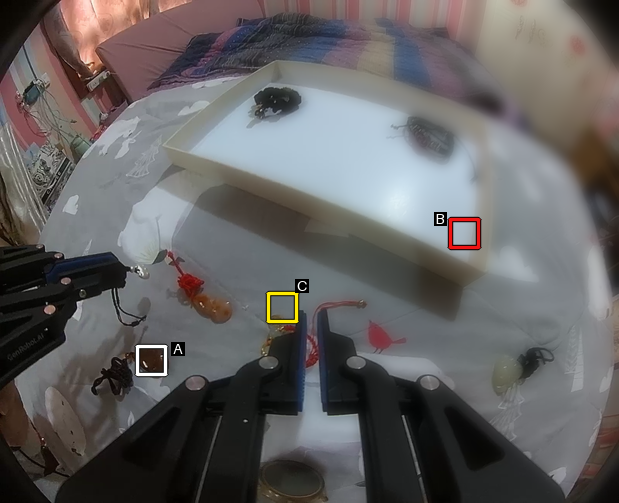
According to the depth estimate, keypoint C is 17cm from the camera.
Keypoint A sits 15cm from the camera.
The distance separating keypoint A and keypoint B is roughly 29cm.
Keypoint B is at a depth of 19cm.
